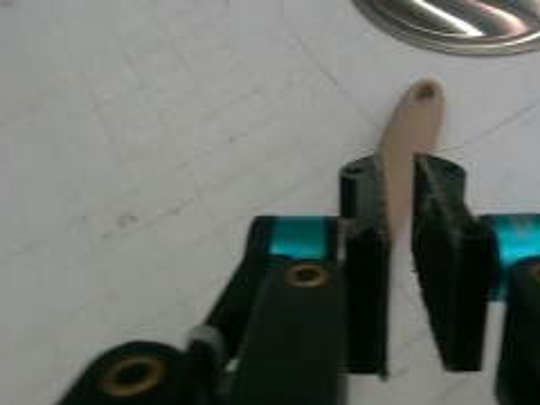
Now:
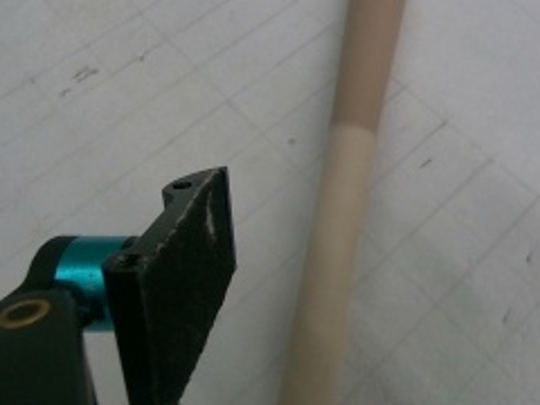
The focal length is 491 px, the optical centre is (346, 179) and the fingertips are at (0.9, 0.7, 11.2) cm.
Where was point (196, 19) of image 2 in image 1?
[229, 178]
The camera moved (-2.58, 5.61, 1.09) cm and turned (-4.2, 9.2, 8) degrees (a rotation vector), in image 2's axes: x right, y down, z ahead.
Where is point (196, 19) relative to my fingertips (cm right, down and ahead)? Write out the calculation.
Same point in image 1: (229, 178)
Lens distortion: small
Without the rotation = (229, 178) rotated by (4.2, -9.2, -8) degrees = (140, 164)
Shift in y = 164 − 19 = 145 px
Pixels from centre = 164 − 179 = -15 px
Depth = (focal length × move down − pixels from centre × move ahead) / shift = (491 × 5.61 − (-15) × 1.09) / 145 = (2754.51 − (-16.35)) / 145 = 2770.86 / 145 = 19.1 cm
Right of the camera = (x − centre x) × depth / focal length = (196 − 346) × 19.1 / 491 = -5.8 cm
Down from the camera = (y − centre y) × depth / focal length = (19 − 179) × 19.1 / 491 = -6.2 cm
Offset = (right, down, depth) − fingertips = (-5.8, -6.2, 19.1) − (0.9, 0.7, 11.2) = (-6.7, -6.9, 7.9) cm
Would the fingertips close on that exact spot? no
